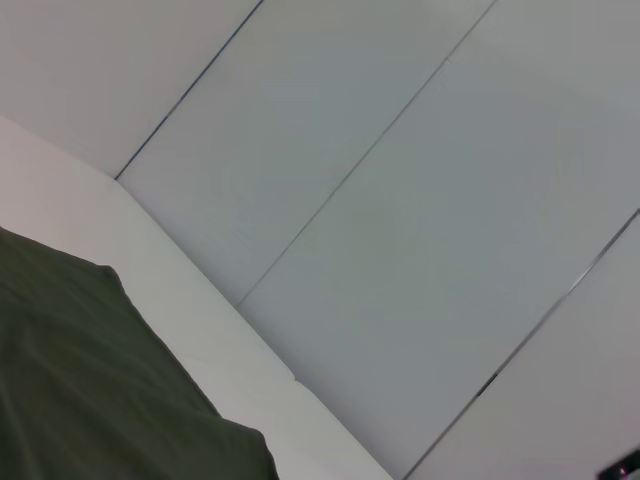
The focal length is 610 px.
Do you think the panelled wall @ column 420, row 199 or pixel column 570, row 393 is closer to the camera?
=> pixel column 570, row 393
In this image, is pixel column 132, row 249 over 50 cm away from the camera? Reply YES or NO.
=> YES
